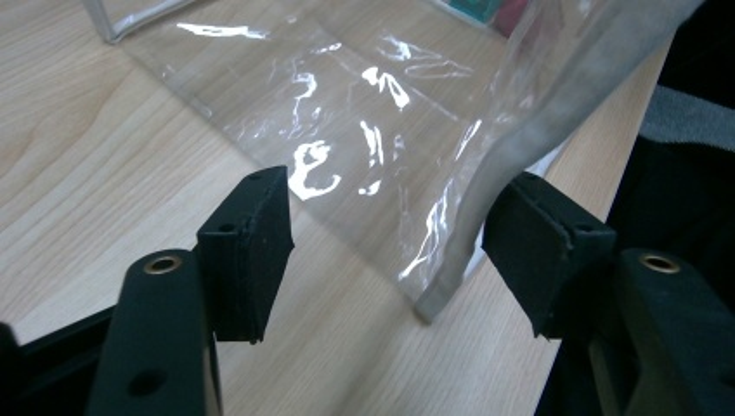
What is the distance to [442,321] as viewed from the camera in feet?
0.507

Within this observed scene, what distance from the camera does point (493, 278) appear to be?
0.167m

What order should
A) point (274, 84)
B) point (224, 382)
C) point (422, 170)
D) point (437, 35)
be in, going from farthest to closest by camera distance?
1. point (437, 35)
2. point (274, 84)
3. point (422, 170)
4. point (224, 382)

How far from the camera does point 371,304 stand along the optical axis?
0.509 feet

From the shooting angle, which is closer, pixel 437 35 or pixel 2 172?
pixel 2 172

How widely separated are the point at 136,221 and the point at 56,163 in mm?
54

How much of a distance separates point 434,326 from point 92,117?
0.198 meters

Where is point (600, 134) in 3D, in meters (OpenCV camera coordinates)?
(0.140, -0.045, 0.225)

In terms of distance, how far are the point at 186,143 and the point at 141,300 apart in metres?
0.146

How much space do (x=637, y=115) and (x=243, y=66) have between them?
24.8 cm

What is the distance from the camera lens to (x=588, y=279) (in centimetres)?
7.6

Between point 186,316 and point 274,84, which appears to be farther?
point 274,84

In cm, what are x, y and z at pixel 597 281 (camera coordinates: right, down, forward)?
(4.7, 1.5, 7.6)

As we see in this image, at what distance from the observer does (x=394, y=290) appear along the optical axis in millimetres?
159

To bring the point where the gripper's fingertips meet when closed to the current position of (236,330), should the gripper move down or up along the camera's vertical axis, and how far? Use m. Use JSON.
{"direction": "down", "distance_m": 0.031}

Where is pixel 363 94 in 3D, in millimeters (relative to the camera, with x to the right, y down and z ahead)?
(-3, -68, 224)

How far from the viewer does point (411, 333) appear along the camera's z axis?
15.0cm

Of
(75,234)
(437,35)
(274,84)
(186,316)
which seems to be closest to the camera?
(186,316)

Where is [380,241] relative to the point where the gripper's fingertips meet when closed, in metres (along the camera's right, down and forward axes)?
(0.001, 0.020, 0.064)

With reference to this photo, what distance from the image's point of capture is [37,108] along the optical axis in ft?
0.630

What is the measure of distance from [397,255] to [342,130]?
0.257ft

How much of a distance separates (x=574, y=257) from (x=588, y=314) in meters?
0.015

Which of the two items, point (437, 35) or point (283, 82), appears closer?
point (283, 82)

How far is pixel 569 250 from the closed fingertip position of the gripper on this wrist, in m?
0.051

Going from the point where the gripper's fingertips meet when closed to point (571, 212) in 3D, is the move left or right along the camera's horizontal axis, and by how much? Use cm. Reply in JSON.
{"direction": "right", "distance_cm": 3.9}

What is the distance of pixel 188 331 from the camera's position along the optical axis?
57 millimetres

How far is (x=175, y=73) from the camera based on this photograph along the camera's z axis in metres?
0.216
